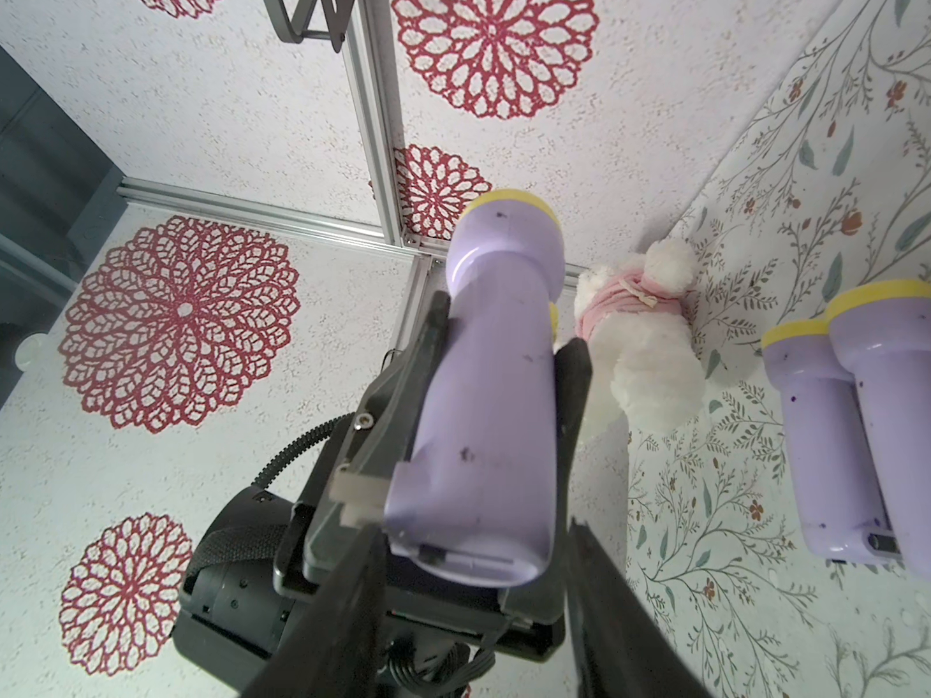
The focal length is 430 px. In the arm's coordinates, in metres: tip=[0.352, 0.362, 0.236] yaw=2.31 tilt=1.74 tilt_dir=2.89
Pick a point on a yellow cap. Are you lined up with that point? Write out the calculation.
Yellow cap: pixel (906, 287)
Going straight down, the gripper lands at: (476, 551)
Error right in the image ~ 0.147 m
Error up in the image ~ 0.063 m
Image right, in the arm's axes = (cos(yaw), sin(yaw)) = (cos(2.31), sin(2.31)) = (-0.674, 0.739)
Image up, in the arm's axes = (-sin(yaw), cos(yaw)) = (-0.739, -0.674)
Move = error right * image right + error up * image up = 0.147 * (-0.674, 0.739) + 0.063 * (-0.739, -0.674) = (-0.146, 0.066) m
New position = tip + move = (0.352, 0.362) + (-0.146, 0.066) = (0.206, 0.428) m
Length of the move = sqrt((-0.146)**2 + 0.066**2) = 0.160 m
Lined up (within 0.02 m)? 0.160 >= 0.02, so no
